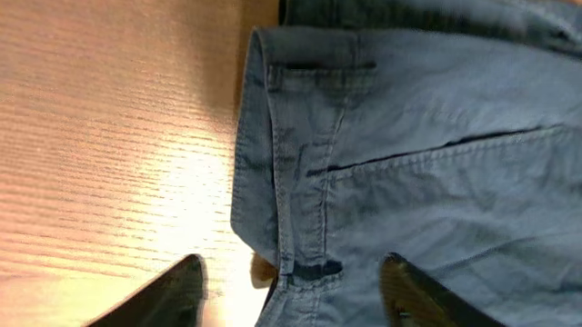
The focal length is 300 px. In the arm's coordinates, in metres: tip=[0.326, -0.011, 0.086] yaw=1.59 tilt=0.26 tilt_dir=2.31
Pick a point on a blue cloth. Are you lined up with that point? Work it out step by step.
Blue cloth: at (409, 148)
Spot straight below the gripper: (264, 181)
Error right in the picture ≈ 0.093 m
Error up in the picture ≈ 0.016 m
Picture right, in the arm's axes = (cos(yaw), sin(yaw)) = (cos(1.59), sin(1.59)) = (-0.019, 1.000)
Picture up, in the arm's axes = (-sin(yaw), cos(yaw)) = (-1.000, -0.019)
Move = error right × picture right + error up × picture up = 0.093 × (-0.019, 1.000) + 0.016 × (-1.000, -0.019) = (-0.018, 0.093) m
New position = tip + move = (0.326, -0.011) + (-0.018, 0.093) = (0.308, 0.082) m
Distance to move = √((-0.018)² + 0.093²) = 0.095 m
Lined up (within 0.02 m)? 0.095 ≥ 0.02, so no
